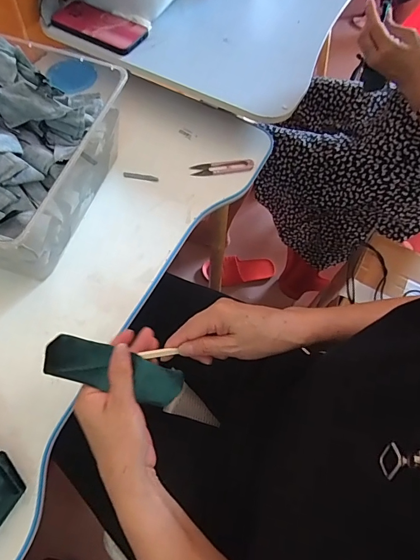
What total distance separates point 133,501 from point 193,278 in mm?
941

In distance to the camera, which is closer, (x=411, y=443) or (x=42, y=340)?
(x=411, y=443)

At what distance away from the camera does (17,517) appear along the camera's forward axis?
405 millimetres

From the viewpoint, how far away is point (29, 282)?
19.80 inches

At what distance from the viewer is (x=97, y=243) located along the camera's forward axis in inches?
21.50

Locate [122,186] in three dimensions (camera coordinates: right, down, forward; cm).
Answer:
(-13.9, -15.0, 59.2)

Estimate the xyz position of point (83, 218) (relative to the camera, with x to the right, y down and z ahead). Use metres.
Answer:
(-0.193, -0.094, 0.566)

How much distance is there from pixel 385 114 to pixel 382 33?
0.28 meters

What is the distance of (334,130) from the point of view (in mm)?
933

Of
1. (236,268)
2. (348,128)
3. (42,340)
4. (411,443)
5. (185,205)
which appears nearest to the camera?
(411,443)

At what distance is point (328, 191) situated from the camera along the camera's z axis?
0.87 metres

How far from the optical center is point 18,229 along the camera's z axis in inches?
17.35

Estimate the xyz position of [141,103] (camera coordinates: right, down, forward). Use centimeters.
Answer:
(-12.0, -30.9, 64.3)

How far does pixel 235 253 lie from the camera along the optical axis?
1.30m

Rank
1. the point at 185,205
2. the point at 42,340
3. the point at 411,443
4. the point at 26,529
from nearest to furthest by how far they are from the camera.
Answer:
the point at 411,443 < the point at 26,529 < the point at 42,340 < the point at 185,205

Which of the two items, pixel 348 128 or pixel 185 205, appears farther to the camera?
pixel 348 128

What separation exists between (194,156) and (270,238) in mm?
692

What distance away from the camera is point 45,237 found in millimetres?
456

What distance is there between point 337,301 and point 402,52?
0.44 meters

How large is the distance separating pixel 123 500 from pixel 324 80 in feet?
3.42

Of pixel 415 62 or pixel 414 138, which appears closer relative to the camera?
pixel 415 62

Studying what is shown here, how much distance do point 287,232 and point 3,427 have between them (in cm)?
83.1

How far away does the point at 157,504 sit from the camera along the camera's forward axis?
0.34 m
